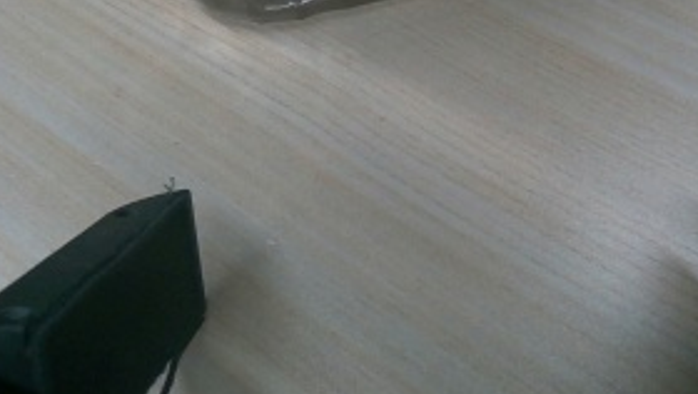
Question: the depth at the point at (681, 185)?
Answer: 10.1cm

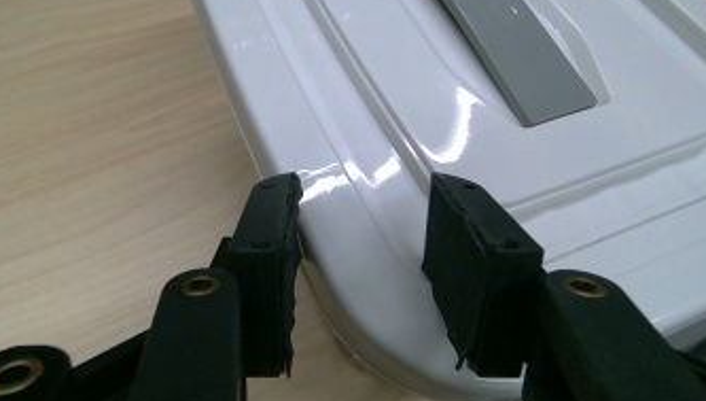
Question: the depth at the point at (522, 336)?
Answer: 8.0cm

